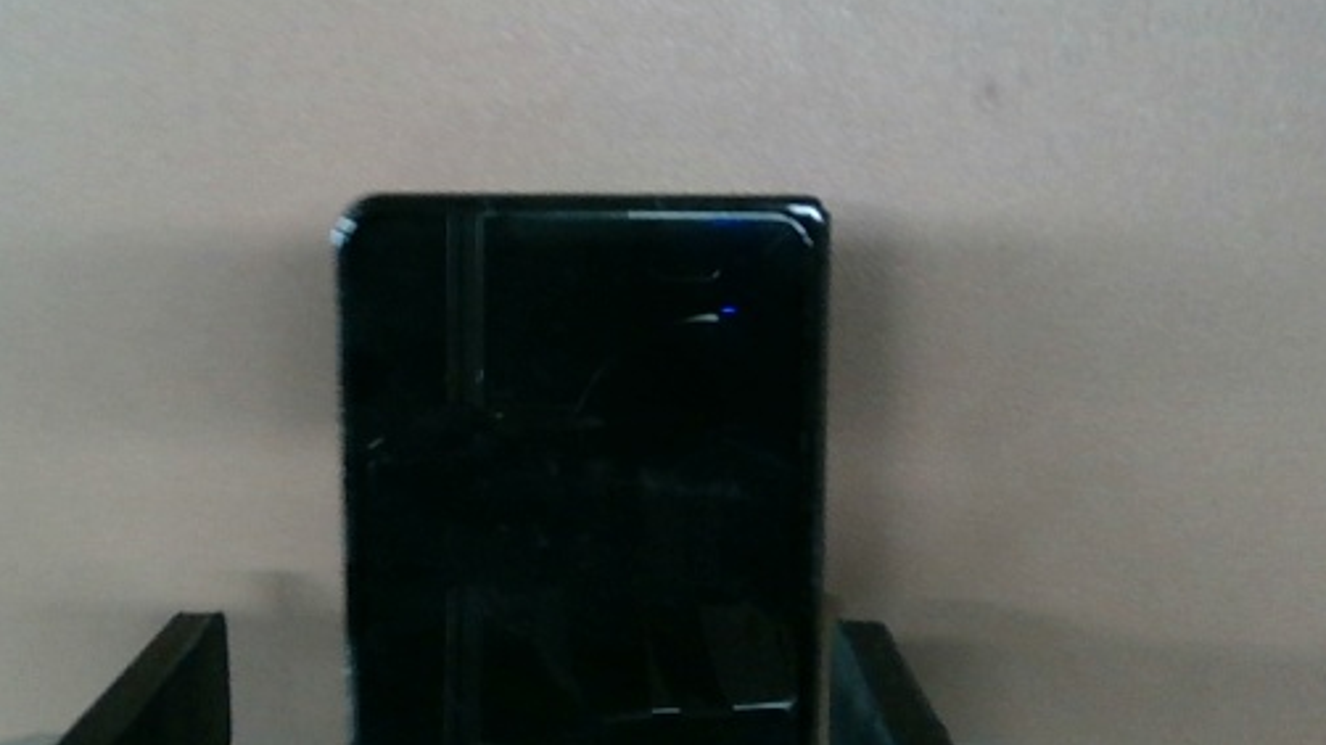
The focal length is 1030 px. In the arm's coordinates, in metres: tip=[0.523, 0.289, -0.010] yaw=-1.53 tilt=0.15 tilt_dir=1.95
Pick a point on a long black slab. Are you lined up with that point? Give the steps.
Long black slab: at (585, 511)
Spot straight below the gripper: (533, 641)
Offset right in the image ≈ 0.011 m
Offset up in the image ≈ 0.029 m
Image right, in the arm's axes = (cos(yaw), sin(yaw)) = (cos(-1.53), sin(-1.53)) = (0.041, -0.999)
Image up, in the arm's axes = (-sin(yaw), cos(yaw)) = (0.999, 0.041)
Move = offset right × image right + offset up × image up = 0.011 × (0.041, -0.999) + 0.029 × (0.999, 0.041) = (0.029, -0.010) m
Goal = tip + move = (0.523, 0.289) + (0.029, -0.010) = (0.552, 0.279) m
Distance to move = √(0.029² + (-0.010)²) = 0.031 m
Lined up (within 0.02 m)? 0.031 ≥ 0.02, so no
